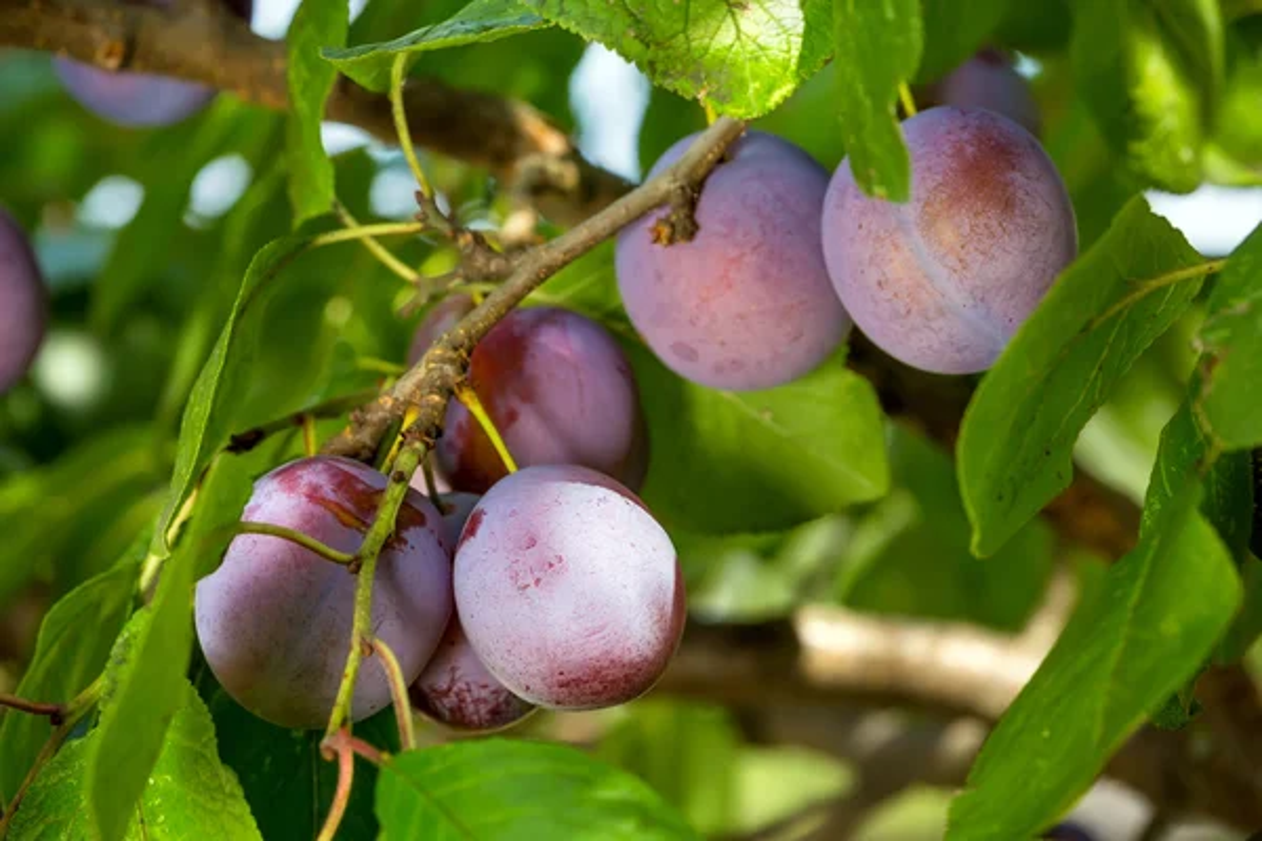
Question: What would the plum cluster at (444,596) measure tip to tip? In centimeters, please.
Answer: 8.1

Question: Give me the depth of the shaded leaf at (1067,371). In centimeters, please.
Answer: 35.0

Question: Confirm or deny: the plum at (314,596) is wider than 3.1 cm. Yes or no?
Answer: Yes.

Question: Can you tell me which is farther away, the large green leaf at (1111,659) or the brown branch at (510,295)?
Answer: brown branch

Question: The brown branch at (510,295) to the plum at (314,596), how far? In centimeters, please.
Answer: 6.5

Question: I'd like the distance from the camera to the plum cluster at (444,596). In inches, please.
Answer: 14.9

